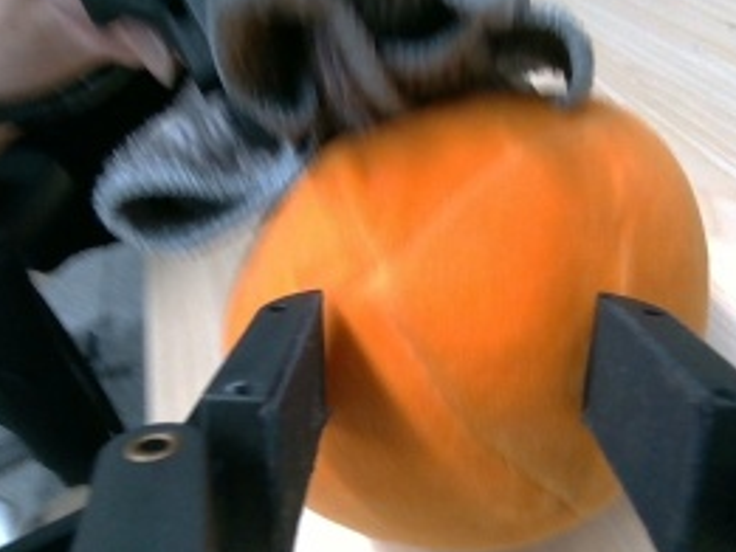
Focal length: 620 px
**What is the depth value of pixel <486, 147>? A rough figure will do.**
Pixel <486, 147> sits about 10 cm away.

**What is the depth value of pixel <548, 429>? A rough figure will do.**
Pixel <548, 429> sits about 10 cm away.

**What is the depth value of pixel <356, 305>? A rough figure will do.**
Pixel <356, 305> sits about 10 cm away.

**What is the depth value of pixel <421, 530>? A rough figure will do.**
Pixel <421, 530> sits about 11 cm away.

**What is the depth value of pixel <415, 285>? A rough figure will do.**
Pixel <415, 285> sits about 9 cm away.

